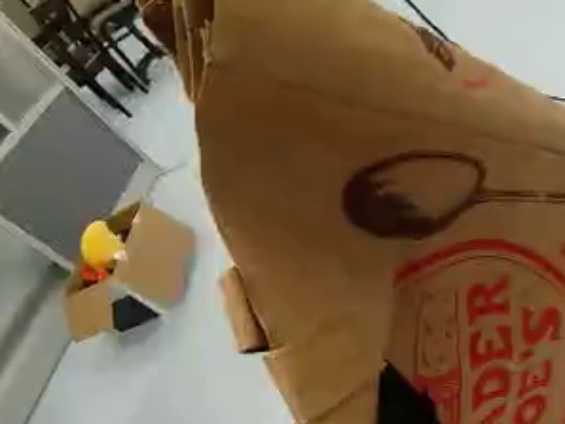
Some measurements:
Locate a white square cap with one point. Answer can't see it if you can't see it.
can't see it

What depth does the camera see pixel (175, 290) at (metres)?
1.98m.

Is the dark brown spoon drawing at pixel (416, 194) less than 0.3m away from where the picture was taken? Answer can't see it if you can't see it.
Yes.

